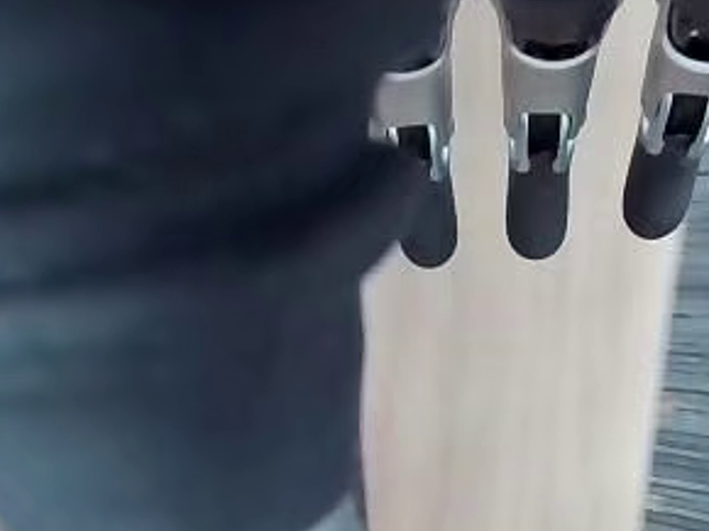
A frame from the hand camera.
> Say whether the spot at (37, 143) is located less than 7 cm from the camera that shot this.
yes
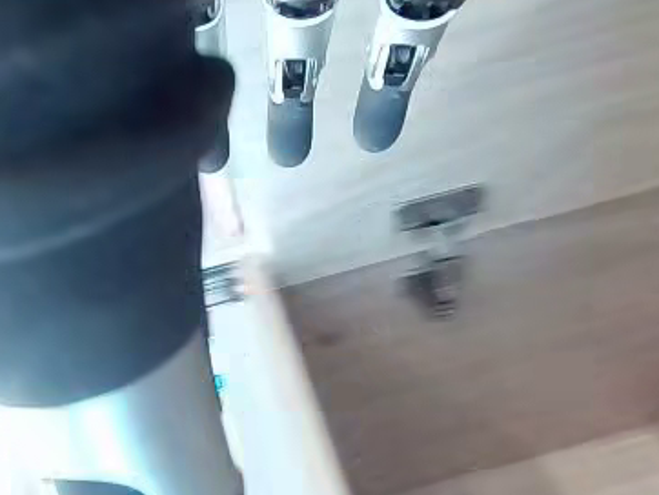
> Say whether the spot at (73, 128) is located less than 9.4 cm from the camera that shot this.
yes
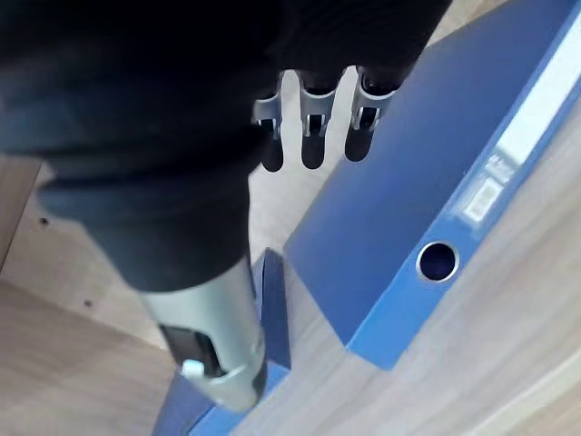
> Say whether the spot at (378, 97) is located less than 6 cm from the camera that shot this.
no
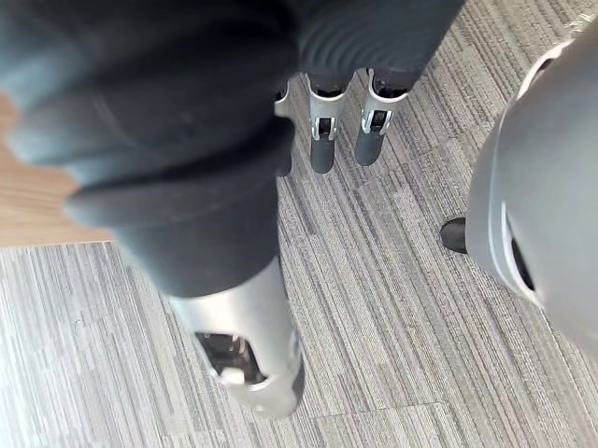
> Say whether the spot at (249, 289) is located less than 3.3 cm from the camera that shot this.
no
